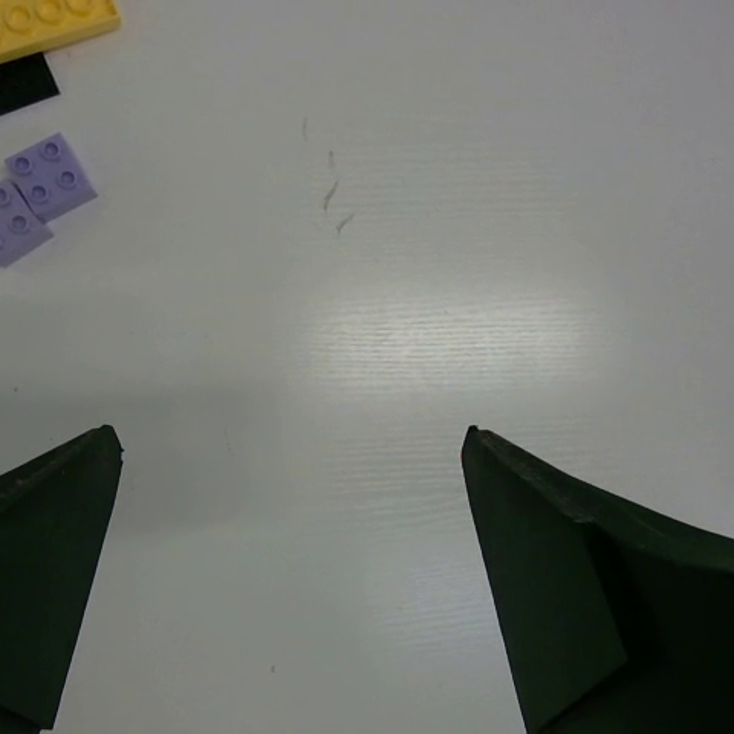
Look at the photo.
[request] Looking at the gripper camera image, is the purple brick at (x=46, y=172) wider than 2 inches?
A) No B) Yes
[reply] A
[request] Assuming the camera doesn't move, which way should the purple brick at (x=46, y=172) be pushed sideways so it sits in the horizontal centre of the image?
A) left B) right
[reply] B
